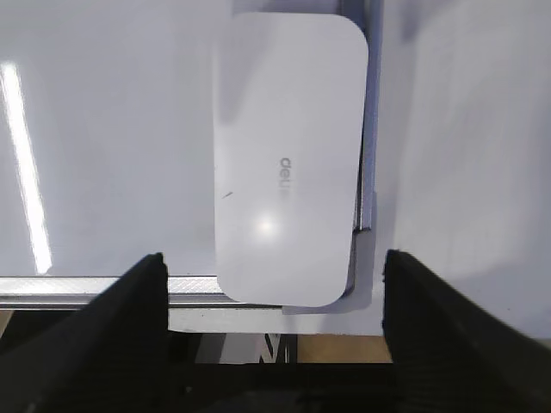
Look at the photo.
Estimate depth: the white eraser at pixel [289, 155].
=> About 17.5 cm
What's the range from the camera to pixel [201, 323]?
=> About 25.4 cm
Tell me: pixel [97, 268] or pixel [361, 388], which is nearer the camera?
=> Pixel [97, 268]
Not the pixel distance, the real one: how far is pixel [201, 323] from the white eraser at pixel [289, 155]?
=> About 13.3 cm
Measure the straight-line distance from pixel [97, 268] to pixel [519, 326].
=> About 24.3 cm
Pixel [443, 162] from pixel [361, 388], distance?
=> About 15.8 cm
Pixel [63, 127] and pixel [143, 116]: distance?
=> About 4.2 cm
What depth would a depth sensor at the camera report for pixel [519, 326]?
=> About 24.7 cm
